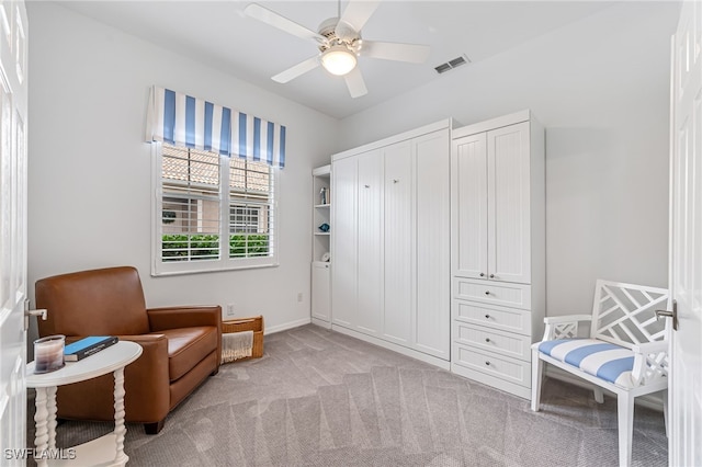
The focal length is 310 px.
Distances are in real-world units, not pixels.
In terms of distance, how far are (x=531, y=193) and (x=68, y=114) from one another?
11.9 feet

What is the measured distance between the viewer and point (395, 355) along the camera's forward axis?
3.11 m

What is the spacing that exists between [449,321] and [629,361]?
1240mm

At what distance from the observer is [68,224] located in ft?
7.95

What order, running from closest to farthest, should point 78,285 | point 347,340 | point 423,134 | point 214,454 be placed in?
1. point 214,454
2. point 78,285
3. point 423,134
4. point 347,340

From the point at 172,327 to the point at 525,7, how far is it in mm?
3745

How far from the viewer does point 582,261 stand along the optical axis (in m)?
2.46

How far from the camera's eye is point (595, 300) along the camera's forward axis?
229cm

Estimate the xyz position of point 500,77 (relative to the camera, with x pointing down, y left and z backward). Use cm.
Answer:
(-148, -141, -294)

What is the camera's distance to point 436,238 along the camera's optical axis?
2.91 m

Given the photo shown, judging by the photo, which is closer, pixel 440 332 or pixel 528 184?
pixel 528 184

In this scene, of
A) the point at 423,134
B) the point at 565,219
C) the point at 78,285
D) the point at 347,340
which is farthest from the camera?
the point at 347,340

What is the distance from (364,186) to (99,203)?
2.47m

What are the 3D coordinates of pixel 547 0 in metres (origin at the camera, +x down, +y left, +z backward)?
(-1.71, -1.44, -2.28)

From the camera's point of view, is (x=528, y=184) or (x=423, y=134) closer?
(x=528, y=184)

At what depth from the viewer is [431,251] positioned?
295cm

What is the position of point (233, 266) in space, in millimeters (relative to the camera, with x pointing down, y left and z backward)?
(369, 1301, -3430)

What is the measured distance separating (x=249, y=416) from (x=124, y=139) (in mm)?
2492

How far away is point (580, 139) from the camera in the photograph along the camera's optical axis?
8.10ft

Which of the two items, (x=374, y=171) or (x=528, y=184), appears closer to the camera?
(x=528, y=184)

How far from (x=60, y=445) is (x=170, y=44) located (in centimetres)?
314

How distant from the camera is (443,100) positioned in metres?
3.36

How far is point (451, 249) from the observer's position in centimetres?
279
